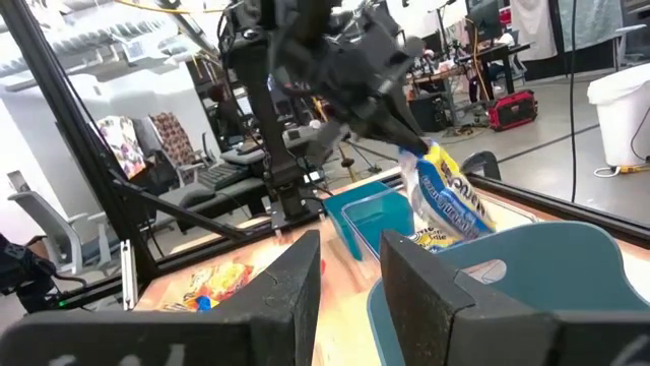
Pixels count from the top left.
the surface at <109, 35> depth estimate: 3.88 m
the blue-and-yellow Maruchan packet at <445, 198> camera distance: 0.35 m
the surface at <133, 157> distance from the blue-and-yellow Maruchan packet at <445, 198>: 3.94 m
depth of the surface at <95, 241>: 2.60 m
sensor-to-surface at <56, 245> distance: 2.28 m
proximity winner the surface at <51, 227> vs the surface at <133, 157>: The surface at <51, 227>
spatial distance the surface at <110, 178> to the surface at <109, 35>: 4.20 m
